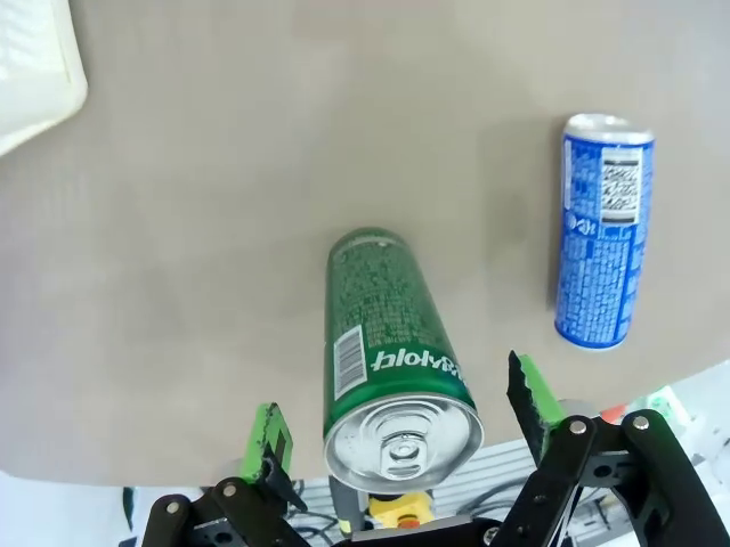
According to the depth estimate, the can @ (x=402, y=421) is 116 millimeters from the camera.
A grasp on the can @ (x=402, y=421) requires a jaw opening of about 45 millimeters.
